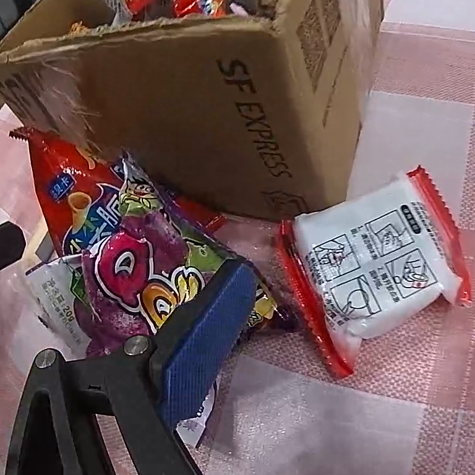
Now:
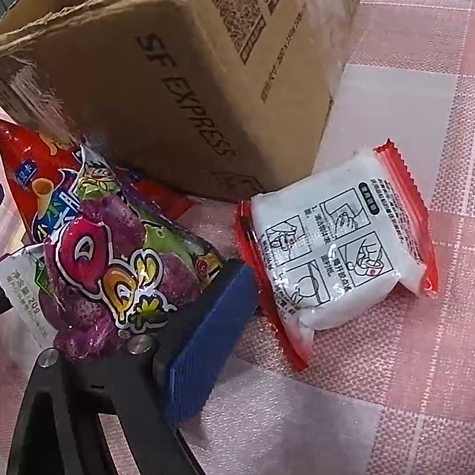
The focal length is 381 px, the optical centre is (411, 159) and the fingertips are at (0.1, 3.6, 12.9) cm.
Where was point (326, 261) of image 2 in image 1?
[375, 276]
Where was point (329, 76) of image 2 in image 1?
[360, 103]
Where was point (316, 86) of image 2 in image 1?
[353, 112]
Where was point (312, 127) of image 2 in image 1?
[348, 150]
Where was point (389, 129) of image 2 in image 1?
[416, 154]
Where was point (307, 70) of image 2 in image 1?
[348, 98]
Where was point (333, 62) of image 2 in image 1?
[363, 90]
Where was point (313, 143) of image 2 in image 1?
[347, 165]
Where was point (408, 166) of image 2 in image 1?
[439, 190]
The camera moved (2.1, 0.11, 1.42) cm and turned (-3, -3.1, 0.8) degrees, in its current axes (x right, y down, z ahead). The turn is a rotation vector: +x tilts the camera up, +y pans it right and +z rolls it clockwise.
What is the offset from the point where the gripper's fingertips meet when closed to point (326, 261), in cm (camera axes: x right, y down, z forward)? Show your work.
Same point in image 1: (375, 276)
Lens distortion: small
With the camera's turn undone = (375, 276) rotated by (3, 3.1, -0.8) degrees = (398, 254)
Parallax in x = 398 − 326 = 72 px
Pixels from centre = 398 − 411 = -13 px
Depth = (focal length × move right − pixels from centre × move ahead) / parallax = (381 × 2.1 − (-13) × 1.42) / 72 = (800.1 − (-18.46)) / 72 = 818.56 / 72 = 11.4 cm
Right of the camera ≈ -2.6 cm
Down from the camera ≈ 3.2 cm
From the fingertips = (right, down, depth) − fingertips = (-2.6, 3.2, 11.4) − (0.1, 3.6, 12.9) = (-2.7, -0.4, -1.5) cm
Is that point where the fingertips would close? maybe
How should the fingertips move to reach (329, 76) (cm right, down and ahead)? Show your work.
Same point in image 1: (360, 103)
Lens distortion: small
With the camera's turn undone = (360, 103) rotated by (3, 3.1, -0.8) degrees = (380, 83)
Parallax in x = 380 − 329 = 51 px
Pixels from centre = 380 − 411 = -31 px
Depth = (focal length × move right − pixels from centre × move ahead) / parallax = (381 × 2.1 − (-31) × 1.42) / 51 = (800.1 − (-44.02)) / 51 = 844.12 / 51 = 16.6 cm
Right of the camera = (x − centre x) × depth / focal length = (329 − 411) × 16.6 / 381 = -3.6 cm
Down from the camera = (y − centre y) × depth / focal length = (76 − 159) × 16.6 / 381 = -3.6 cm
From the fingertips = (right, down, depth) − fingertips = (-3.6, -3.6, 16.6) − (0.1, 3.6, 12.9) = (-3.7, -7.2, 3.7) cm
Is that point where the fingertips would close? no
